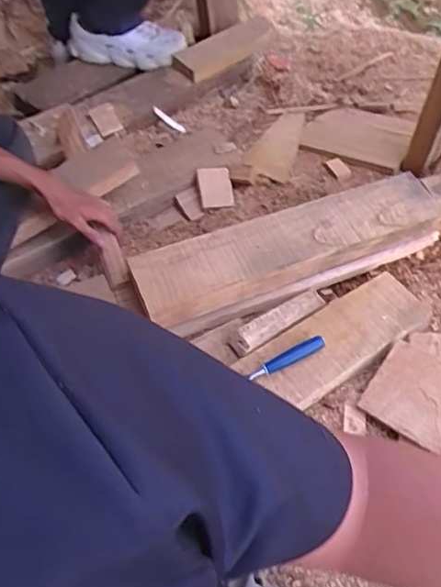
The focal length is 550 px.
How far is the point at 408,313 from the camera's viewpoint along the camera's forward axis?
0.923 meters

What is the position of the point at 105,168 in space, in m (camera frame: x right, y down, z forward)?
(-0.224, -0.245, 1.105)

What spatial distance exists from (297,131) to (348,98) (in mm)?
194

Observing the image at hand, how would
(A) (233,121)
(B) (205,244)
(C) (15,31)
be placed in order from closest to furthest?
(B) (205,244)
(A) (233,121)
(C) (15,31)

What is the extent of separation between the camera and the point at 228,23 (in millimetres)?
1516

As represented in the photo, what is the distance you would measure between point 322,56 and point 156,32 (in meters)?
0.469

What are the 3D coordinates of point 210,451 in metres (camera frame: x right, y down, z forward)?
(-0.004, 0.065, 0.222)

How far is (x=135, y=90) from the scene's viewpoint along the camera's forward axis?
4.554ft

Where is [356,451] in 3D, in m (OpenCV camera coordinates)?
(0.088, 0.103, 0.348)

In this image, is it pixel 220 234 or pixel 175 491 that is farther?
pixel 220 234

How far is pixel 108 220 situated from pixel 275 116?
60.5 centimetres

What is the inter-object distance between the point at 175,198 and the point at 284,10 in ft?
5.778

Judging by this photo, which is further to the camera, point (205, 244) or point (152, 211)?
point (152, 211)

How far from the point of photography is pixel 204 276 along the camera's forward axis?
95.0cm

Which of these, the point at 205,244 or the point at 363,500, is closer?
the point at 363,500

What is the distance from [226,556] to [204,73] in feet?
4.562

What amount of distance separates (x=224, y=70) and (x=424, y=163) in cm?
62.0

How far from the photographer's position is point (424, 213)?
3.298 feet

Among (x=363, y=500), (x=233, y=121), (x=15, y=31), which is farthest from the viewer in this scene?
(x=15, y=31)

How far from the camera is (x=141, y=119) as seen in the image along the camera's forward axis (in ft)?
4.400

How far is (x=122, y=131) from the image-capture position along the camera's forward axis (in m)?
1.288

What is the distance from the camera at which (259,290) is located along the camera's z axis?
952 mm

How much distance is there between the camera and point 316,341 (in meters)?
0.891
